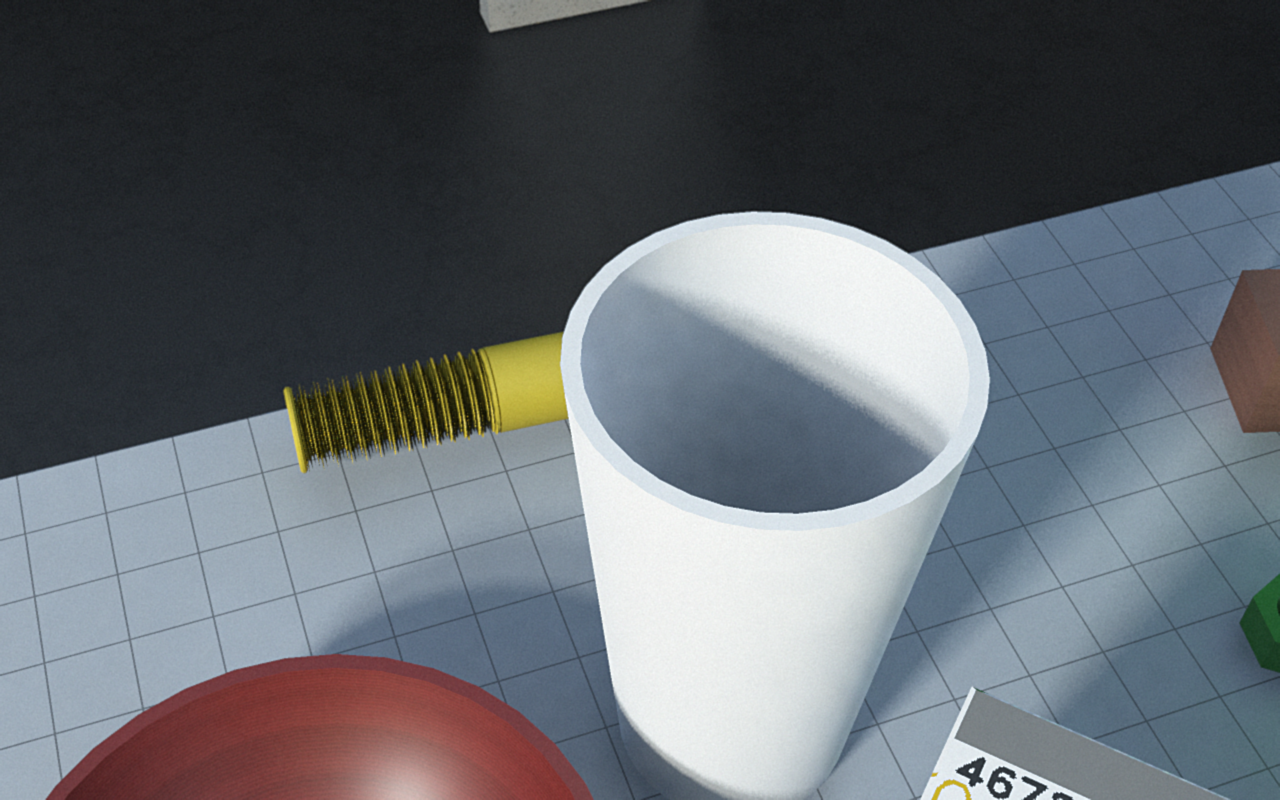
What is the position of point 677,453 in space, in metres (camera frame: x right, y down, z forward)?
(0.007, 0.010, 0.307)

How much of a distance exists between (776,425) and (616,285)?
0.054m

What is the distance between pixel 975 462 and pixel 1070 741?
0.439 ft

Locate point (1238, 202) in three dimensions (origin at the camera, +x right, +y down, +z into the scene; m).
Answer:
(0.158, -0.052, 0.440)

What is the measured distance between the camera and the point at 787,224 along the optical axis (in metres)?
0.275

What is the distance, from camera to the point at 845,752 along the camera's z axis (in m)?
0.332

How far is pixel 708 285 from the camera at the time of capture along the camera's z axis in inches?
11.10

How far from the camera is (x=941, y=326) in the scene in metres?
0.265

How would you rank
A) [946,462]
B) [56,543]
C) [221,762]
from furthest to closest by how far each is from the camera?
[56,543] > [221,762] > [946,462]

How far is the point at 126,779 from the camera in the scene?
0.298 m

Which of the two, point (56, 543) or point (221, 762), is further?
point (56, 543)

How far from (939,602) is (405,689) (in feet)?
0.388

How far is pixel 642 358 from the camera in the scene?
284 mm

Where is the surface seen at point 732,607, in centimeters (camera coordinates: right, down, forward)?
(1.4, 3.2, 25.4)

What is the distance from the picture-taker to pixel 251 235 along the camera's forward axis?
1592 mm

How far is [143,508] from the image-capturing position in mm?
368

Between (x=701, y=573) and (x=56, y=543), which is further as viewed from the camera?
(x=56, y=543)

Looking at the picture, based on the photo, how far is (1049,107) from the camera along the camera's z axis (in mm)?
1740

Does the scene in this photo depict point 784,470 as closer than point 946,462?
No

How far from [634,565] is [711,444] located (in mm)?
55

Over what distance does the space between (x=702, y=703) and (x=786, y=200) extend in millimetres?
1384

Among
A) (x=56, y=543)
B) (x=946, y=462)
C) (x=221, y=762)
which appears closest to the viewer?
(x=946, y=462)

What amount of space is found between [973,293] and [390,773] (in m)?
0.193
